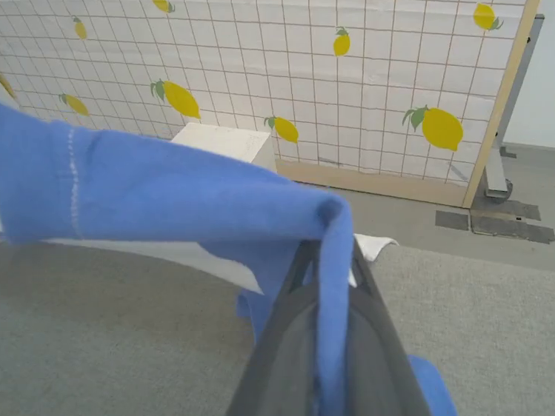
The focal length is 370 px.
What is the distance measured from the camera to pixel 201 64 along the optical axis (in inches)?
31.29

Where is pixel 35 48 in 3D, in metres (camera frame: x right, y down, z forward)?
(-0.586, -0.390, 0.934)

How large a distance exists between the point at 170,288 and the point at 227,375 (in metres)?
0.092

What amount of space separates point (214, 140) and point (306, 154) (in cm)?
21.4

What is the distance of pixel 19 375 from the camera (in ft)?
0.853

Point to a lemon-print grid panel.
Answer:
(324, 51)

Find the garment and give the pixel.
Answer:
[138, 192]

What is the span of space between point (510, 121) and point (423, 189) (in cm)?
27.2

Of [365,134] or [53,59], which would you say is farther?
[53,59]

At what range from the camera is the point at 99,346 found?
269 millimetres

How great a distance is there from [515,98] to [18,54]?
1213mm

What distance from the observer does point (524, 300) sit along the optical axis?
261 mm

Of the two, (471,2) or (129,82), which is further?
(129,82)

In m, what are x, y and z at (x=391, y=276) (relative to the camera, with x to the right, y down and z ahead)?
(0.093, 0.056, 0.291)

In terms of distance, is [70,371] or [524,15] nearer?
[70,371]

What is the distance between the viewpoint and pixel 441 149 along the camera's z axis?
2.368 feet

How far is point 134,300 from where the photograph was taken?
29.7 centimetres

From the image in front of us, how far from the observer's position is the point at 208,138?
873 mm

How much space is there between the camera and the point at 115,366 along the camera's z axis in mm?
256
